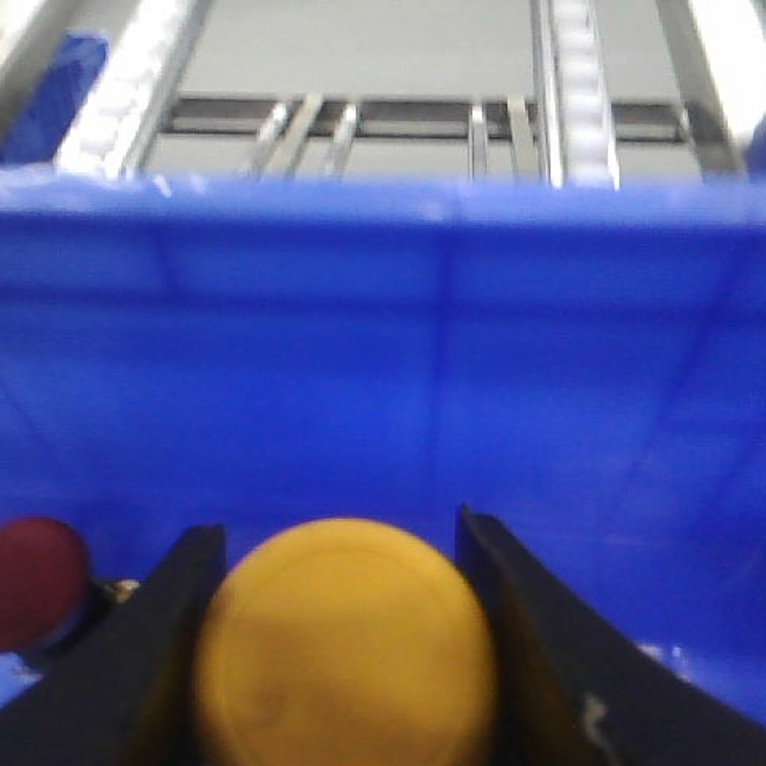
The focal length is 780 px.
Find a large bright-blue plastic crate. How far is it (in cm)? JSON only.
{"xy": [136, 359], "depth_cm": 23.5}
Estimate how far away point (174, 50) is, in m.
0.575
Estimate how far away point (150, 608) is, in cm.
8.8
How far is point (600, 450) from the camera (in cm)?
24.8
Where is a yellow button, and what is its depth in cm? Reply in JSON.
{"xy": [347, 655], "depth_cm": 9.3}
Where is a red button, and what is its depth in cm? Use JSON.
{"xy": [19, 583], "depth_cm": 21.8}
